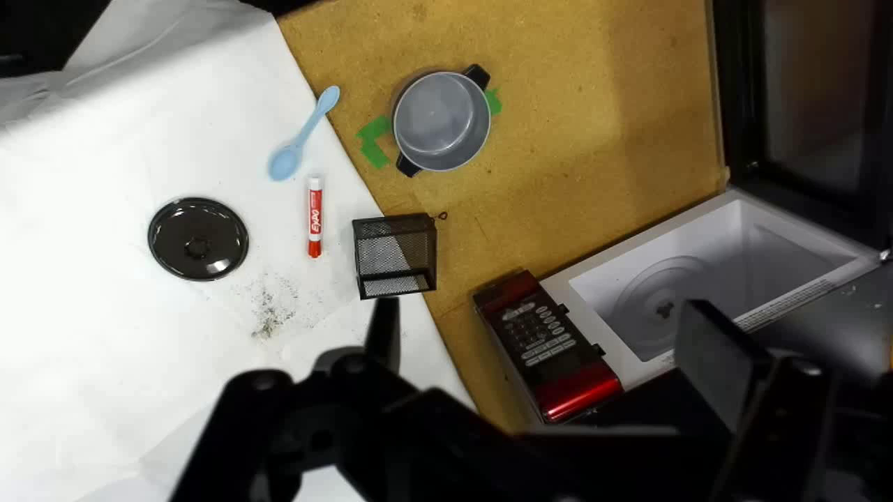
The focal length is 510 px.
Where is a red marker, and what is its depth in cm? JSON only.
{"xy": [315, 216], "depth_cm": 69.4}
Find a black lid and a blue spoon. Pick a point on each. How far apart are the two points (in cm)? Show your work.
Black lid: pixel (199, 239), depth ≈ 67.0 cm
Blue spoon: pixel (305, 136), depth ≈ 65.1 cm
Offset across the image ≈ 19.5 cm
Depth offset = 67.0 - 65.1 = 1.9 cm
Total distance = sqrt(offset across the image^2 + depth offset^2) = sqrt(19.5^2 + 1.9^2) = 19.6 cm
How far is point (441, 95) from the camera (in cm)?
68.6
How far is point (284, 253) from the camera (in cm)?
72.0
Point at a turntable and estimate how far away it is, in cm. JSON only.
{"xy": [663, 307], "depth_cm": 93.3}
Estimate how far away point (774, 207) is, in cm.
82.3
